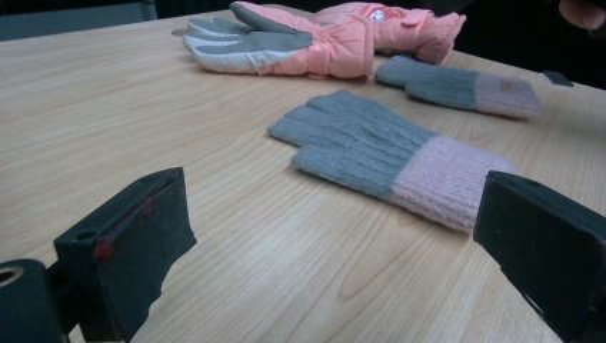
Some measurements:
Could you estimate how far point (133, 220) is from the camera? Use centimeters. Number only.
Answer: 7
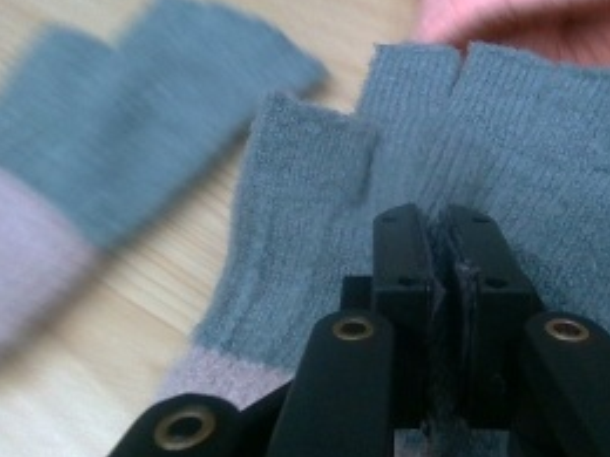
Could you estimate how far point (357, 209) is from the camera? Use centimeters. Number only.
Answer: 10
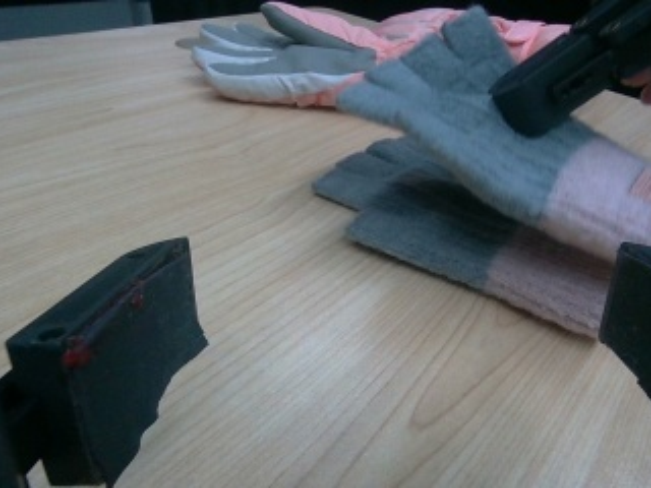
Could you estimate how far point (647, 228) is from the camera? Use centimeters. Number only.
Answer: 15
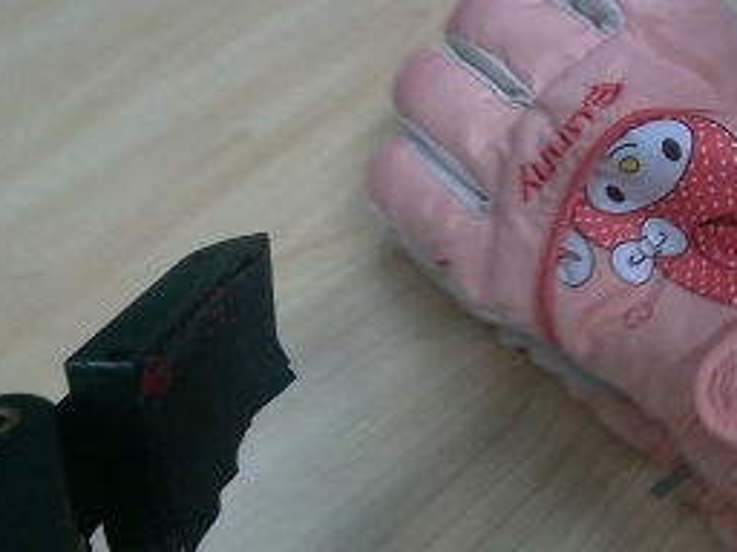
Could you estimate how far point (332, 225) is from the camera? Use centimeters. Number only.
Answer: 23
